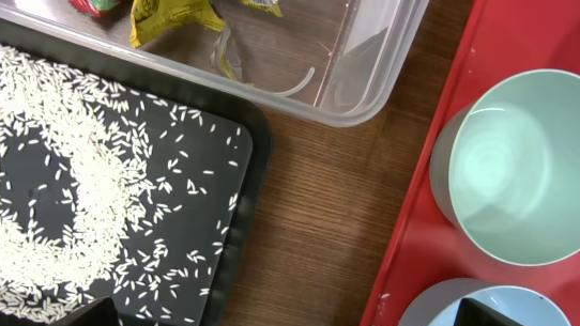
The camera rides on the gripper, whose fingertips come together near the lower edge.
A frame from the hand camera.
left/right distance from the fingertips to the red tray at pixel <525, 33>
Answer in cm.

right by 16.9 centimetres

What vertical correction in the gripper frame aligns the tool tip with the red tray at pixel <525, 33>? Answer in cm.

up by 6.7 centimetres

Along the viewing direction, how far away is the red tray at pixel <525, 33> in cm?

24.5 centimetres

